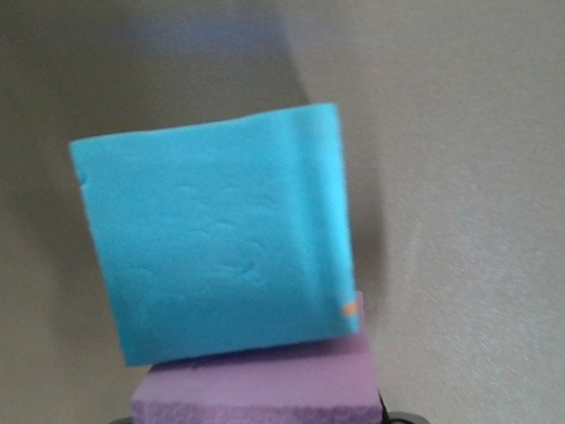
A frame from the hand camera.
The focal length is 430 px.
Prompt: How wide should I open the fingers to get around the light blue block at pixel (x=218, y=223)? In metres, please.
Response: 0.060

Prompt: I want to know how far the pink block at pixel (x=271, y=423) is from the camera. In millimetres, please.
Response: 100

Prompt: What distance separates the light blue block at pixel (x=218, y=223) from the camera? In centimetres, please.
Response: 10.2

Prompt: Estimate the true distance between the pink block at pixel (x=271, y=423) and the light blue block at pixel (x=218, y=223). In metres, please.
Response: 0.048

